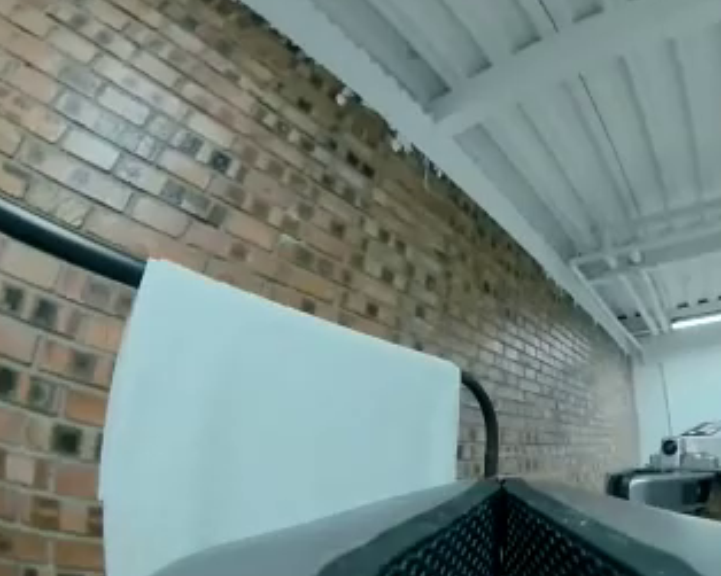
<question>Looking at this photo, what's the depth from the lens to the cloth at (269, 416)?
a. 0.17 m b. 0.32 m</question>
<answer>b</answer>
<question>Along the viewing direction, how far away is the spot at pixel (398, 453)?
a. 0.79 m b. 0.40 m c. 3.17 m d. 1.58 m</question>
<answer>b</answer>
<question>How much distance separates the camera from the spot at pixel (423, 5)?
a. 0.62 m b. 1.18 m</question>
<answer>b</answer>
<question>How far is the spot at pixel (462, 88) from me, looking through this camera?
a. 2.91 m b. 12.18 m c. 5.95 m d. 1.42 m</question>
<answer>d</answer>
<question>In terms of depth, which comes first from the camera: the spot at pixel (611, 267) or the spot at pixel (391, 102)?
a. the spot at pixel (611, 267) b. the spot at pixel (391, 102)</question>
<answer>b</answer>
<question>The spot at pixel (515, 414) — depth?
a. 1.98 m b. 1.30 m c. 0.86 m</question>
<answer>b</answer>
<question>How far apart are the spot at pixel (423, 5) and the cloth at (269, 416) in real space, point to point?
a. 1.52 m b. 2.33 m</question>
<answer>a</answer>
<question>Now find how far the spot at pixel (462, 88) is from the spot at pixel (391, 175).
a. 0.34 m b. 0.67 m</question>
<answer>b</answer>
